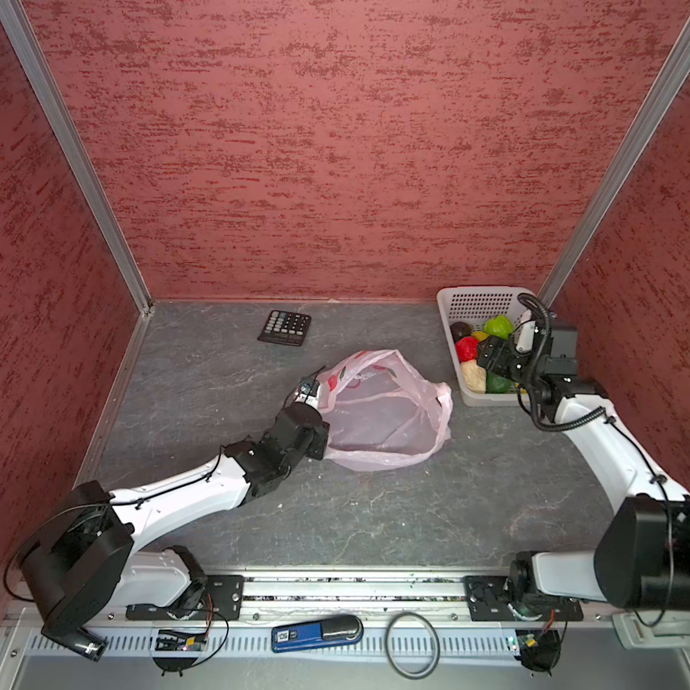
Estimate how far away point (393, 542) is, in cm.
82.0
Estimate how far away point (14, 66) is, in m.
0.761
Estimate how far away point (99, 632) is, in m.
0.721
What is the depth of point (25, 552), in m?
0.446
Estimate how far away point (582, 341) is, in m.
1.082
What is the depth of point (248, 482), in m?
0.579
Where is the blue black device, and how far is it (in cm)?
(339, 631), 67.1 cm
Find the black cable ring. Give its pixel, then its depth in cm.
(438, 645), 70.4 cm
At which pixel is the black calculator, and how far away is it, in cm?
(287, 327), 115.3 cm
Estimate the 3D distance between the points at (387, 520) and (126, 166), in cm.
96.5
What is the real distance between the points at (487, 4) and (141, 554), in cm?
102.7
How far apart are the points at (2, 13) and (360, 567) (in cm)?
117.7
